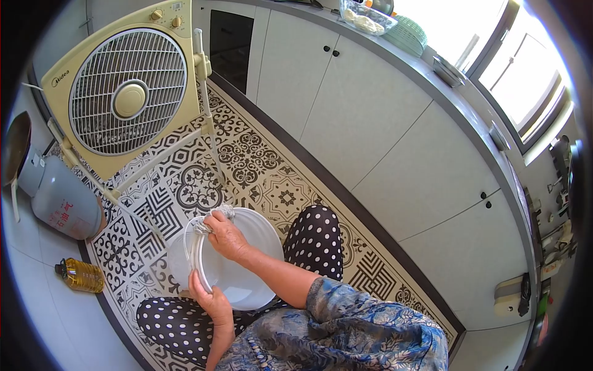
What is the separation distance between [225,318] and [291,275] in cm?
18.1

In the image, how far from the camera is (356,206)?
1.043m

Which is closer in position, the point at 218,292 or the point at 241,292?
the point at 218,292

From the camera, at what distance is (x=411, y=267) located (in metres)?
0.911

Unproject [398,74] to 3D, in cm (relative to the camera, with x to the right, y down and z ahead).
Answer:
(36.3, -39.6, 48.9)

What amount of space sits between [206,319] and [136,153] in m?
1.003

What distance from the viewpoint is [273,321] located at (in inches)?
11.76

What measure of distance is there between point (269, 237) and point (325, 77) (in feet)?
2.306

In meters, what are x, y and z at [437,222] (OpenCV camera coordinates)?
(0.703, 0.159, 0.718)

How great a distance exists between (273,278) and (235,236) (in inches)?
5.00

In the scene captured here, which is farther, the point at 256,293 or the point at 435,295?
the point at 435,295

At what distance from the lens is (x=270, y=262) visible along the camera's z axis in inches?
15.04

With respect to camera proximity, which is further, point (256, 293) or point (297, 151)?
point (297, 151)

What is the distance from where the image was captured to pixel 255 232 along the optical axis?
0.643m

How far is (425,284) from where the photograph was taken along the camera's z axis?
86.7 cm

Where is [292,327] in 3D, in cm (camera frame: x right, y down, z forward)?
(-0.1, 24.4, 27.5)

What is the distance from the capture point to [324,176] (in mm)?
1101

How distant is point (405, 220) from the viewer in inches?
33.44

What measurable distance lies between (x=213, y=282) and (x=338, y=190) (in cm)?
81.3

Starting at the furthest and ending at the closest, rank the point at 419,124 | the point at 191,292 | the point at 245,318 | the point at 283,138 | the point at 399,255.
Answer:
1. the point at 283,138
2. the point at 399,255
3. the point at 419,124
4. the point at 245,318
5. the point at 191,292

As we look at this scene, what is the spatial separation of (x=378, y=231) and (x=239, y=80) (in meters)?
1.379

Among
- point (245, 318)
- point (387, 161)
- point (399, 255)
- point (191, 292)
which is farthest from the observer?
point (399, 255)

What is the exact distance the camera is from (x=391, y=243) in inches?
38.05
